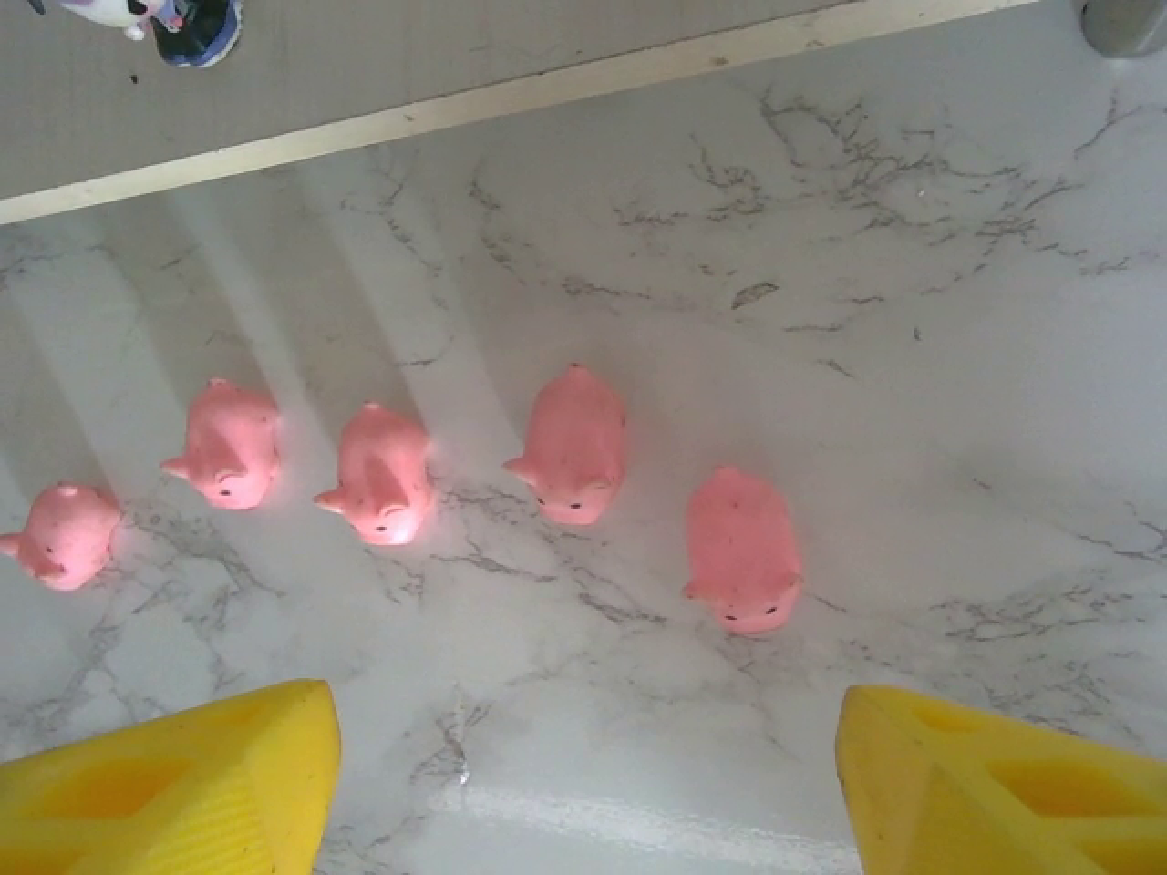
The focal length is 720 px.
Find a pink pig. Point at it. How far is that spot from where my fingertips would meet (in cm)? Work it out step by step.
Where the fingertips would meet: pixel (587, 720), depth ≈ 9.3 cm
Pink pig: pixel (743, 551), depth ≈ 19.7 cm
Ahead = object depth − fingertip depth = 19.7 − 9.3 = 10.4 cm
Right of the fingertips ≈ 4.3 cm
Down from the fingertips ≈ -0.6 cm
Total distance = √(ahead² + right² + down²) = √(10.4² + 4.3² + (-0.6)²) = 11.3 cm
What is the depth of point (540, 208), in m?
0.245
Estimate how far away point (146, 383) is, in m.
0.302
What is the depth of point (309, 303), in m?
0.276
